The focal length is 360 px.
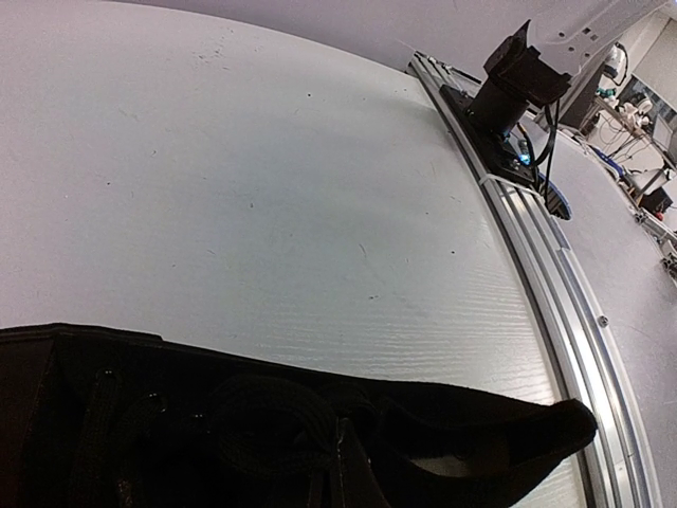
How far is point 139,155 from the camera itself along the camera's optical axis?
0.208 m

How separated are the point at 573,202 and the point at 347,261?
0.389 metres

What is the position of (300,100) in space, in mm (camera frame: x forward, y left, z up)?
(322, 27, 140)

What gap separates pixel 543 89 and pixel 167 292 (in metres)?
0.400

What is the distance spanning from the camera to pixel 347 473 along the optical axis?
0.065 meters

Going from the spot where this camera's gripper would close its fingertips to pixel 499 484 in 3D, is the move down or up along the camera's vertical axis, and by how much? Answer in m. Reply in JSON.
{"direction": "down", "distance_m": 0.046}

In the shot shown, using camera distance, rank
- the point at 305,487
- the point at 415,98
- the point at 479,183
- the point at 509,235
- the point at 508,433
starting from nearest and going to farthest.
1. the point at 305,487
2. the point at 508,433
3. the point at 509,235
4. the point at 479,183
5. the point at 415,98

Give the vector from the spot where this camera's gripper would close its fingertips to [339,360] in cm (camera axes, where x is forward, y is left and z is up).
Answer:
(7.8, -0.4, -0.4)

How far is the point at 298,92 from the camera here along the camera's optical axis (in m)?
0.331

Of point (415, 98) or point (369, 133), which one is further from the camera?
point (415, 98)

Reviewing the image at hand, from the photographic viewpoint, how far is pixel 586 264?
319 mm

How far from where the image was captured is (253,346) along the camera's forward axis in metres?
0.160

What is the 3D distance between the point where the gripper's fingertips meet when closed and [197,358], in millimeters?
52

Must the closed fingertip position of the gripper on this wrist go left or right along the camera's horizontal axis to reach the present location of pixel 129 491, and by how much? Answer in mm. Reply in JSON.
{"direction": "left", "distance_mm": 56}

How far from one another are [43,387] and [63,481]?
2.9 centimetres

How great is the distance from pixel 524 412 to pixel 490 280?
135mm

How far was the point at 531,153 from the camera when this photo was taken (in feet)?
1.294

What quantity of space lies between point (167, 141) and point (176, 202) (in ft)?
0.197

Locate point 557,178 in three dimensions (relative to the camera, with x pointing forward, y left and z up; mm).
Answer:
(447, -333, 101)

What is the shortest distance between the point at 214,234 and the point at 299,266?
0.167 feet

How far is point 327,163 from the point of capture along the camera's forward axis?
27.0cm

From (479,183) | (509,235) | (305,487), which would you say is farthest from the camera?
(479,183)

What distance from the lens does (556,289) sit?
10.39 inches

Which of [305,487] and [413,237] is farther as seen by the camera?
[413,237]

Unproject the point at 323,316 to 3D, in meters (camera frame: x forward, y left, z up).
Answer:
(0.184, 0.003, -0.036)

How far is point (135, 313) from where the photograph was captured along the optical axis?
5.81 inches

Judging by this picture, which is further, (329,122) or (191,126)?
(329,122)
